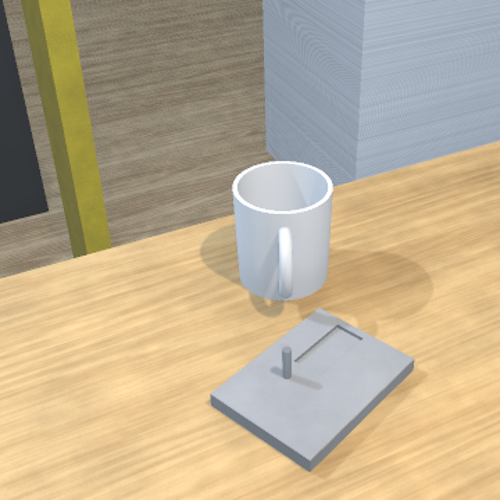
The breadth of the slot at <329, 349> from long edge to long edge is 0.024 metres.
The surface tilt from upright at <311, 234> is 1°.
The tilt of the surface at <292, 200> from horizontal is 89°.
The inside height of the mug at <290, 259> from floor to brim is 0.081 metres.
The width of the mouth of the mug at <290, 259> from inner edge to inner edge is 0.070 metres.
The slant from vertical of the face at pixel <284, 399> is 90°.
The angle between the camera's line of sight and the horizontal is 36°.
